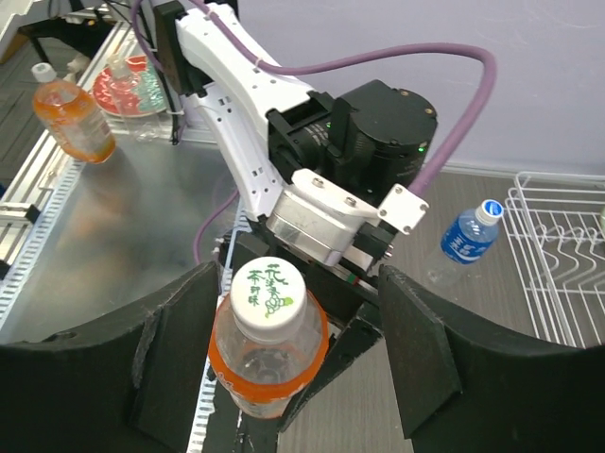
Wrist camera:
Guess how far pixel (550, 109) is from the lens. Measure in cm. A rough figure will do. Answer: 73
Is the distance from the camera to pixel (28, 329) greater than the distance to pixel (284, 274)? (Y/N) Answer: Y
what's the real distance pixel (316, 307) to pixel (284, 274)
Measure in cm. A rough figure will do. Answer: 5
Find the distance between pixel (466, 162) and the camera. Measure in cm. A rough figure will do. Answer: 86
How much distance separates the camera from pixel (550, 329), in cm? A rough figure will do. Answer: 62
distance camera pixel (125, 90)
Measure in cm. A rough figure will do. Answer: 77
